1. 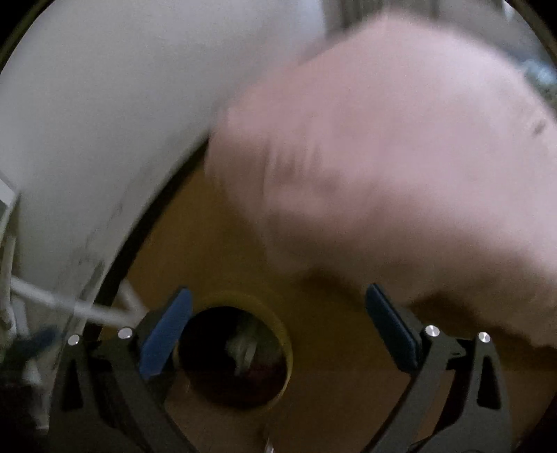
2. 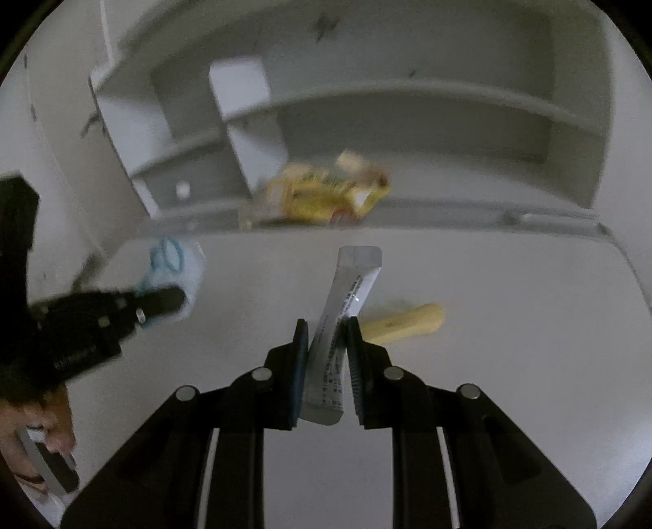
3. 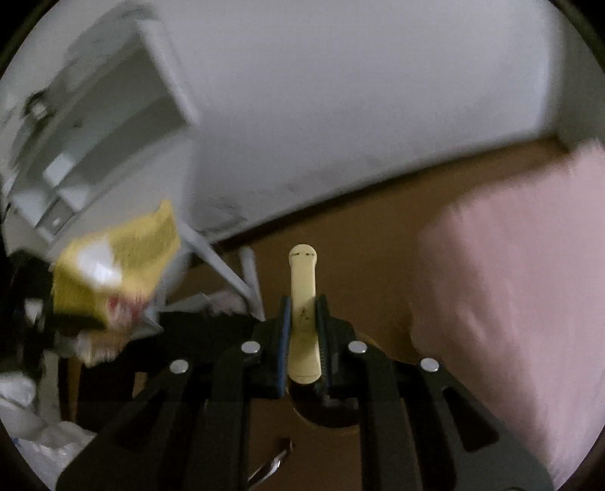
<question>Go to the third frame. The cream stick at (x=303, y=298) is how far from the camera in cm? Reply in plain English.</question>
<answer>12.0 centimeters or so.</answer>
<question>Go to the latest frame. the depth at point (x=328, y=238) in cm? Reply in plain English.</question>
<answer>It's roughly 105.6 centimeters from the lens.</answer>
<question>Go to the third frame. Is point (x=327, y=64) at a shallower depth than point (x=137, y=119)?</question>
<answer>no</answer>
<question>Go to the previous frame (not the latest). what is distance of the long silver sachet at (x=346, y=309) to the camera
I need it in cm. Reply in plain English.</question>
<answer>The depth is 12.4 centimeters.</answer>
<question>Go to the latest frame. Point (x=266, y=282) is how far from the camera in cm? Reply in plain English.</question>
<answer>99.8 centimeters from the camera.</answer>
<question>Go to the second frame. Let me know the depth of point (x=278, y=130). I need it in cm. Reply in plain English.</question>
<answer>It's roughly 37.0 centimeters from the lens.</answer>
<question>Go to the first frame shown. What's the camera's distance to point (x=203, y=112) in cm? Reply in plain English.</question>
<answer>About 84.6 centimeters.</answer>
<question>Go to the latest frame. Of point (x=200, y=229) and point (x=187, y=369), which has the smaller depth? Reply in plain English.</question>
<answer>Should be point (x=187, y=369).</answer>
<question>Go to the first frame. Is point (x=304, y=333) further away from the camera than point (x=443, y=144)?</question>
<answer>yes</answer>
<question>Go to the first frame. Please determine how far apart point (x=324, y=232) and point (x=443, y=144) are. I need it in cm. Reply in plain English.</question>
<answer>Somewhere around 22.9 centimeters.</answer>
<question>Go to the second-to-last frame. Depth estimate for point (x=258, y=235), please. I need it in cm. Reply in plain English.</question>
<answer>25.1 centimeters from the camera.</answer>
